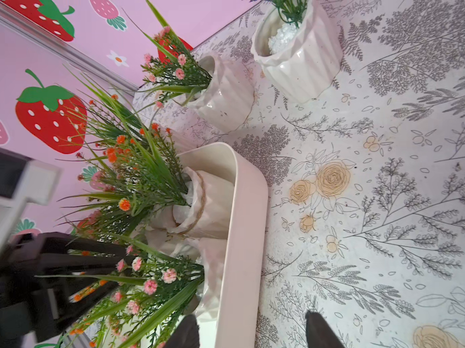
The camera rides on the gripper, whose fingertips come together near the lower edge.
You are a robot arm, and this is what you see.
Input: Along the line the hand is pointing, how far ahead of the fingertips does the potted gypsophila at column 296, row 49 lie in inches?
Output: 8.9
Input: How far do I shift left or right to line up with the potted gypsophila at column 296, row 49 in inches? Count right as positive.
Output: +1.9
Input: vertical gripper-frame offset to the potted gypsophila at column 296, row 49 in inches? Use signs: + is down.
Output: -4.4
